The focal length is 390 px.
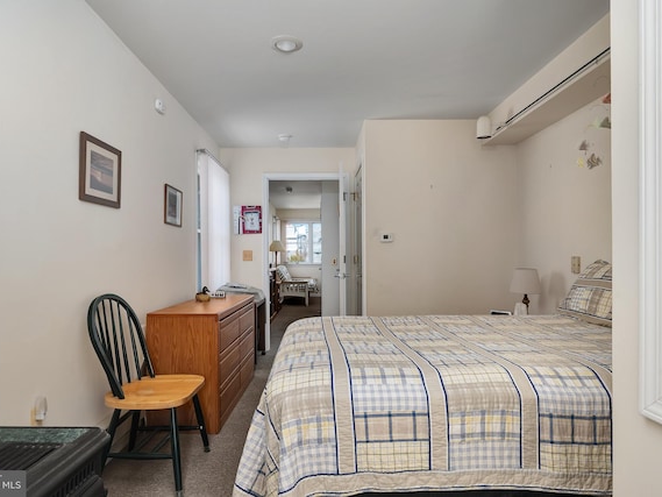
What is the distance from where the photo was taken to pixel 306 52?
100 inches

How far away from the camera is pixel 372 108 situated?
11.8ft

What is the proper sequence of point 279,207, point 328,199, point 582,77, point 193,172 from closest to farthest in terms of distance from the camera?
point 582,77 → point 193,172 → point 328,199 → point 279,207

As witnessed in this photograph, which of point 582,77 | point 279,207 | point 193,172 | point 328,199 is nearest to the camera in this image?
point 582,77

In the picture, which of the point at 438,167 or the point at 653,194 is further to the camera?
the point at 438,167

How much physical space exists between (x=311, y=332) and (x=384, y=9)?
178cm

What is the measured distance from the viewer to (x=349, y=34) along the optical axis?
2.35 metres

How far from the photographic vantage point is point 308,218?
10244 mm

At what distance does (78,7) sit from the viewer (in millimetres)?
1946

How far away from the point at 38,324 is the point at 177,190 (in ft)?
6.10

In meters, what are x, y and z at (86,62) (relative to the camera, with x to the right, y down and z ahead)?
(-1.28, -0.98, 2.03)

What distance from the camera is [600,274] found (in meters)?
2.47

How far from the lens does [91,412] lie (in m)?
2.12

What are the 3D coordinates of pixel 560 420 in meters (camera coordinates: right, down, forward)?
(0.82, 0.62, 1.45)

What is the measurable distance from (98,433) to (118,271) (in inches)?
68.0

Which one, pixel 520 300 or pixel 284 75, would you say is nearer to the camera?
pixel 284 75

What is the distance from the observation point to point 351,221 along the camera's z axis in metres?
4.84

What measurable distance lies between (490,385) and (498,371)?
8 cm

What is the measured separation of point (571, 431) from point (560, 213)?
7.21 feet

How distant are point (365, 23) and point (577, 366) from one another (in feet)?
6.58

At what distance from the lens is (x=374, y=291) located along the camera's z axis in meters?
3.94

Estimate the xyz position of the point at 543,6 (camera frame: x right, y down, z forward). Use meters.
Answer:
(1.14, -1.30, 2.16)
